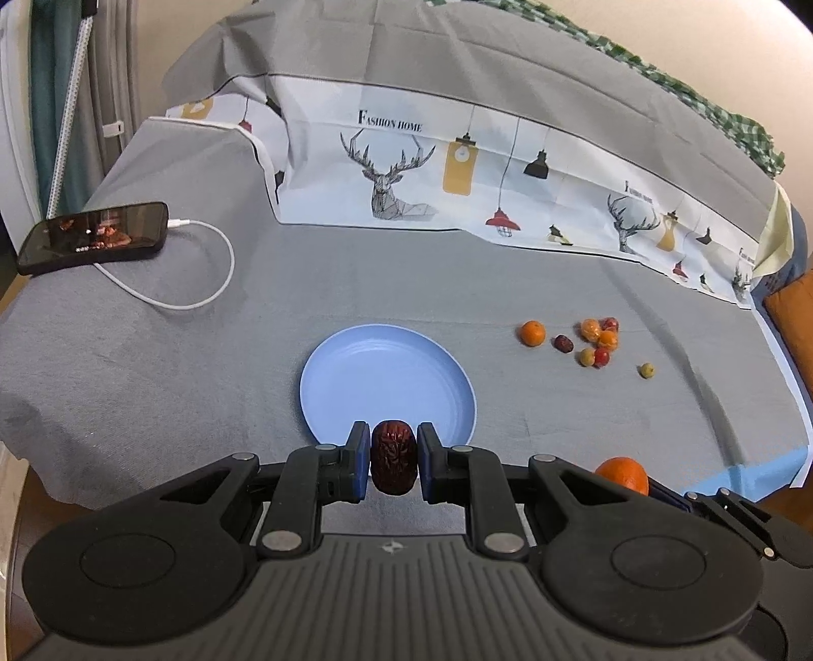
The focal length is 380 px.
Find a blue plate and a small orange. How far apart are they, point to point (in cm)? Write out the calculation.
Blue plate: at (374, 372), depth ≈ 43.6 cm
Small orange: at (625, 471), depth ≈ 15.5 cm
Difference in the image plane ≈ 14.2 cm
Depth difference = 43.6 − 15.5 = 28.1 cm
Total distance = √(difference in the image plane² + depth difference²) = √(14.2² + 28.1²) = 31.5 cm
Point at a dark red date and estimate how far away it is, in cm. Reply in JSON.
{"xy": [394, 453], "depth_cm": 12.9}
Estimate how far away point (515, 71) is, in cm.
56.6
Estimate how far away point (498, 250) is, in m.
0.665
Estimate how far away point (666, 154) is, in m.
0.653
